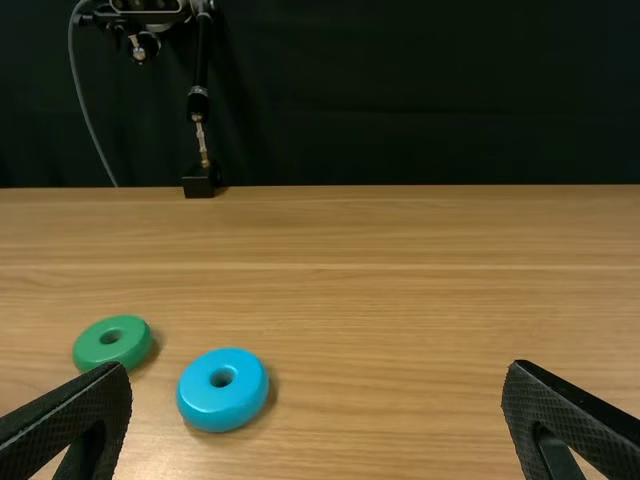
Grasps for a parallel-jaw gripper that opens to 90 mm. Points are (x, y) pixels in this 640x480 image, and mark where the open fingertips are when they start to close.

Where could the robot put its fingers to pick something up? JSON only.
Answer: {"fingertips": [[164, 415], [282, 377]]}

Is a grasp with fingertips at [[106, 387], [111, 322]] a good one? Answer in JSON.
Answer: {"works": true}

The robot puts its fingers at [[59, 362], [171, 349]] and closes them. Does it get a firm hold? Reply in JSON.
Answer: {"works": true}

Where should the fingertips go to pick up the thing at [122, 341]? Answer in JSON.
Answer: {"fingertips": [[61, 374], [163, 329]]}

